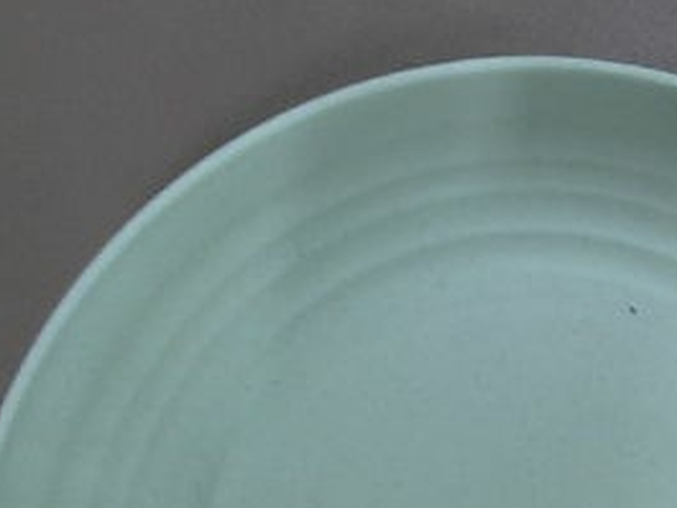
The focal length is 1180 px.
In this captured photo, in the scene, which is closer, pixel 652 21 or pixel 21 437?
pixel 21 437

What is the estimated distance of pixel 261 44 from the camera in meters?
0.281

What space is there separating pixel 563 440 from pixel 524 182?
5.8 cm

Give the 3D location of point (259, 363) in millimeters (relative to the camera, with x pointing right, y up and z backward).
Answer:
(-17, -24, -261)

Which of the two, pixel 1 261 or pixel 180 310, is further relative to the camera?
pixel 1 261

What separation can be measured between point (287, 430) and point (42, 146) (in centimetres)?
8.9

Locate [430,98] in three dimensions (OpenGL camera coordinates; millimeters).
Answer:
(19, 33, -248)

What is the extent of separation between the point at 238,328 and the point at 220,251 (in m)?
0.018

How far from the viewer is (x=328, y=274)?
0.260 metres

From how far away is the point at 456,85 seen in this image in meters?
0.247

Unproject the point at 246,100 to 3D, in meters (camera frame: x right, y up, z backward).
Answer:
(-0.021, 0.036, -0.280)

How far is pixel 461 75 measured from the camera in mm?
246

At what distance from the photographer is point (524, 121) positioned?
25.0 centimetres

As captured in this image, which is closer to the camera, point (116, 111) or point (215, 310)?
point (215, 310)

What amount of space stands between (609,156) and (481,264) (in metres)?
0.037

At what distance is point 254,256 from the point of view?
0.256 m

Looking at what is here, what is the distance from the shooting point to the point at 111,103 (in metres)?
0.285

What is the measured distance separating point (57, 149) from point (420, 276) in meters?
0.091

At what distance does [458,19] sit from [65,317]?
0.363ft

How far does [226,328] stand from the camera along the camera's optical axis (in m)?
0.258

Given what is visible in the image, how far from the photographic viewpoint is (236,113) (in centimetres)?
28.0
